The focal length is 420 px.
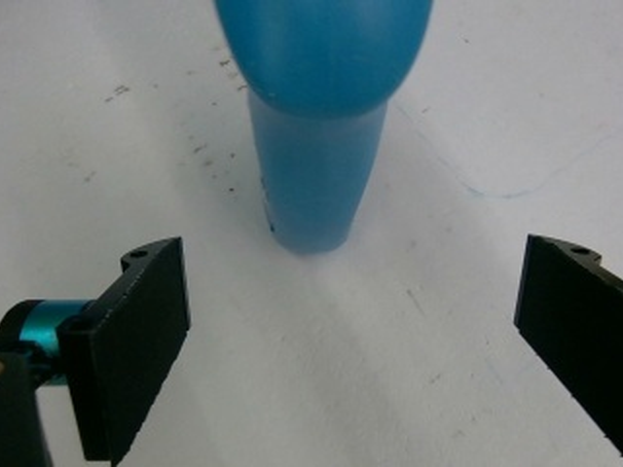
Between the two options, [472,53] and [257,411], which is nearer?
[257,411]

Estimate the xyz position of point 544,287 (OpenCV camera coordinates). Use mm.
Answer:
(51, 12, 93)

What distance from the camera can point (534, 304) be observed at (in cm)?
9.6

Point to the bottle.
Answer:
[324, 117]

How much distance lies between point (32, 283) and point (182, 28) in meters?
0.18

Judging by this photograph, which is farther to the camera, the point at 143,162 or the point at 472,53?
the point at 472,53

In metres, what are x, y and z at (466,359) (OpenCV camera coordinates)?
(0.079, 0.064, 0.215)

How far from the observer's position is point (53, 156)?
24.2 centimetres

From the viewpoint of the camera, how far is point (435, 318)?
0.724 feet

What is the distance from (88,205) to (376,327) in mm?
171

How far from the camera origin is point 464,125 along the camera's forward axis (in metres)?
0.26

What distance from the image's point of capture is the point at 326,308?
0.724 ft

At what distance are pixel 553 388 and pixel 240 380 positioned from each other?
0.514 ft

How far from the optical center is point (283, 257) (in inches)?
8.97

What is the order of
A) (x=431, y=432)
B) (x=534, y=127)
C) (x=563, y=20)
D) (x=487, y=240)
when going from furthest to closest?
(x=563, y=20) > (x=534, y=127) > (x=487, y=240) > (x=431, y=432)

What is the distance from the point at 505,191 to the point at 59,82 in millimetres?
275

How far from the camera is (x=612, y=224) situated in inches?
9.42

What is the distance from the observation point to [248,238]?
230mm
